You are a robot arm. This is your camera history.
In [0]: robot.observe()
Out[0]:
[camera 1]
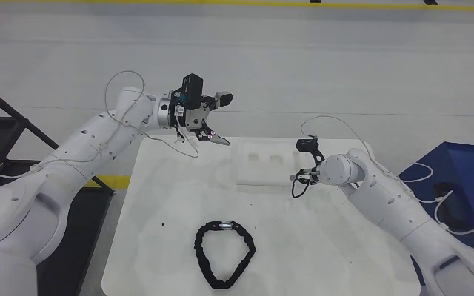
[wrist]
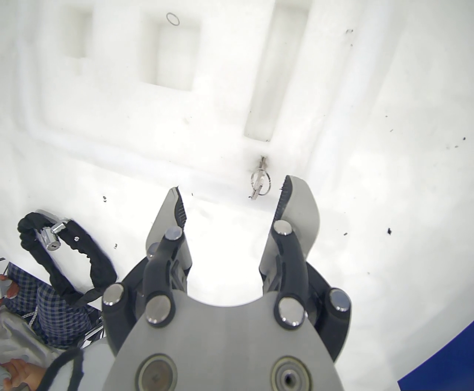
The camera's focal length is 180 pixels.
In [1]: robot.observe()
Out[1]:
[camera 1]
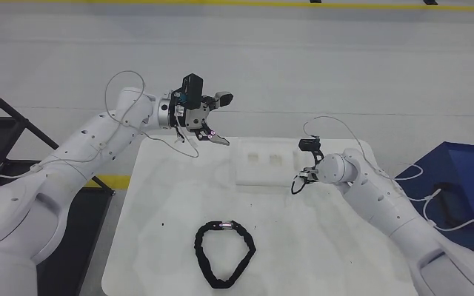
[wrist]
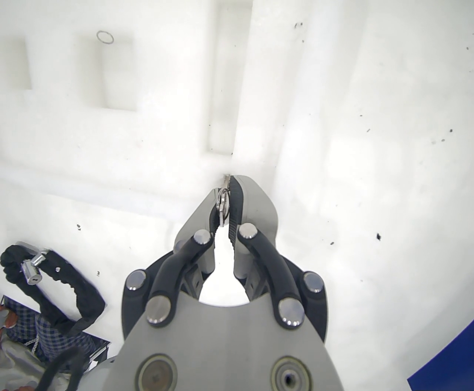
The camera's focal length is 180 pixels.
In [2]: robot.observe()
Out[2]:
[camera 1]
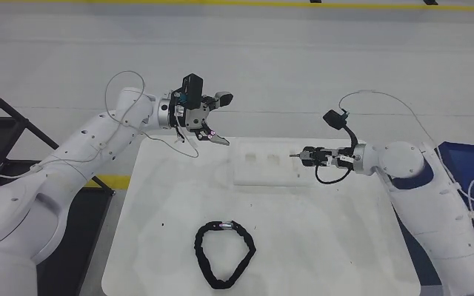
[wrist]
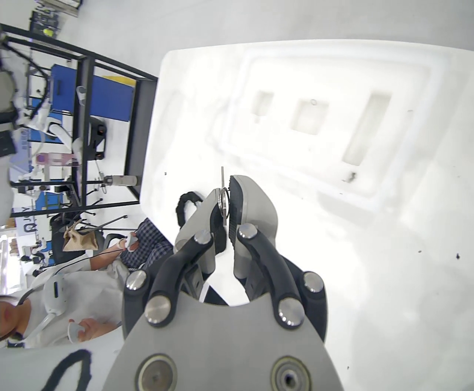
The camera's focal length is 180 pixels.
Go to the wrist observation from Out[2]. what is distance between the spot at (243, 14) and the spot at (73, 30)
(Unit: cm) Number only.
564.1
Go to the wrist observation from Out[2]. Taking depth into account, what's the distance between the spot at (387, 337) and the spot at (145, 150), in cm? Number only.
130.7
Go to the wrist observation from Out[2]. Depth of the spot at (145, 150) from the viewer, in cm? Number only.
115.1
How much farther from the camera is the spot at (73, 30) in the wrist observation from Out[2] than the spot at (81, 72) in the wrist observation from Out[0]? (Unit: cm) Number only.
372.1
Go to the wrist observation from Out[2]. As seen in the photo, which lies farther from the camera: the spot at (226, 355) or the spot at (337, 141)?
spot at (337, 141)
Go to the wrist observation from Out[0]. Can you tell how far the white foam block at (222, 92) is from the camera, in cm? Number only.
13.5
